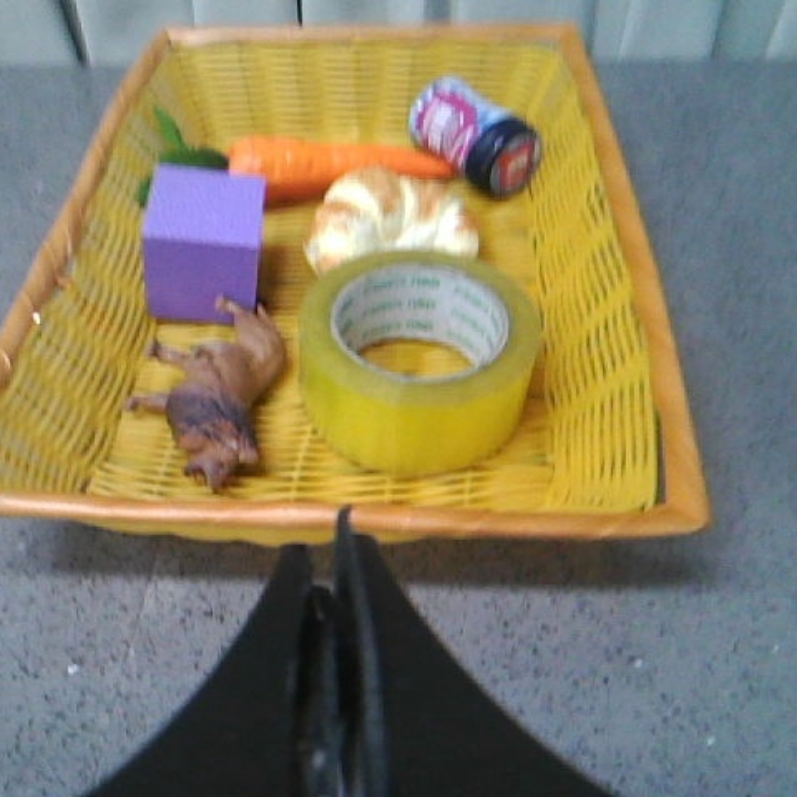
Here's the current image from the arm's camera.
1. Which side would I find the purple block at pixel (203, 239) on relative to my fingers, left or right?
left
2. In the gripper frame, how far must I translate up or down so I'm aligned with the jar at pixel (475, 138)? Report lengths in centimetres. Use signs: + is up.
3.3
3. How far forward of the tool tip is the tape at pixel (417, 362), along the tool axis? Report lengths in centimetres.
30.8
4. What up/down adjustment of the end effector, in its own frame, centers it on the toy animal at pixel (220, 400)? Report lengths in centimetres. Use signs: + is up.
-6.8
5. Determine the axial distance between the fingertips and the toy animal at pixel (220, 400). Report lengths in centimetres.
24.5
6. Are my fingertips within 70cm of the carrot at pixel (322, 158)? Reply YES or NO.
YES
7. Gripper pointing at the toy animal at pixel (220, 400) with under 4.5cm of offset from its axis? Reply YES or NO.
NO
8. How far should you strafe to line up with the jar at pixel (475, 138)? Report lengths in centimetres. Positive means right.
9.0
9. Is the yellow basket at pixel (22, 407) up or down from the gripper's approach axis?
down
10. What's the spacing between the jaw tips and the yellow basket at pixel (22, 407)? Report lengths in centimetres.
27.6
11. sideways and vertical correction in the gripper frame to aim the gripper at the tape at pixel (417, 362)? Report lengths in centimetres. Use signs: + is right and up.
4.9, -7.2
